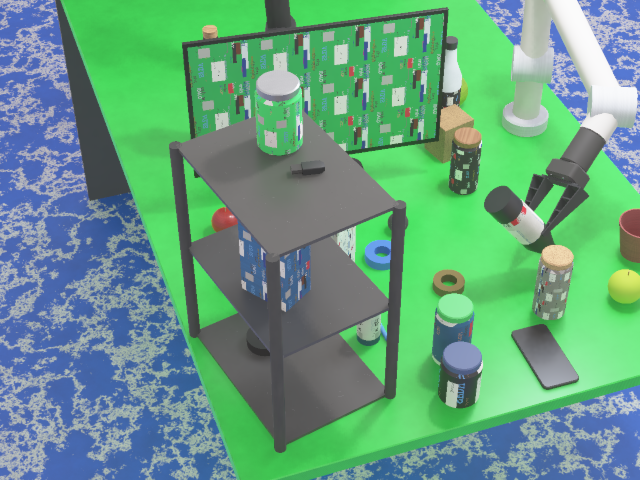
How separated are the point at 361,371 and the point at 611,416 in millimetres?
1120

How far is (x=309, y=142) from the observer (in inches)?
79.56

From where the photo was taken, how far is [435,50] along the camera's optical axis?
244.9cm

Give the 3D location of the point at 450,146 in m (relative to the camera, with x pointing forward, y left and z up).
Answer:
(2.670, -0.282, 0.202)

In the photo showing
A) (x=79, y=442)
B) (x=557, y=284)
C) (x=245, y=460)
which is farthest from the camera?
(x=79, y=442)

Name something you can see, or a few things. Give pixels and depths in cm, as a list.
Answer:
- bottle (517,219): 229.6 cm
- jar (460,375): 212.0 cm

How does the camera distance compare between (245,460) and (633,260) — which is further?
(633,260)

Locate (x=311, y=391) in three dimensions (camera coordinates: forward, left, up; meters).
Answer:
(2.201, 0.015, -0.270)

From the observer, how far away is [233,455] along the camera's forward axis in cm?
210.4

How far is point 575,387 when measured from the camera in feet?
7.26

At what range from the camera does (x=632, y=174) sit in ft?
12.57

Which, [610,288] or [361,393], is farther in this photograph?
[610,288]

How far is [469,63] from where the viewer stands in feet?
9.77

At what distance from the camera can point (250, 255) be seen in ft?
6.60

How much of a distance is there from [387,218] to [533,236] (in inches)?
13.79

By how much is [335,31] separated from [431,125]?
333 millimetres

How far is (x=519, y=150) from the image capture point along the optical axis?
2725 mm

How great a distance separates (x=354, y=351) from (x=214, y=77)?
1.933 feet
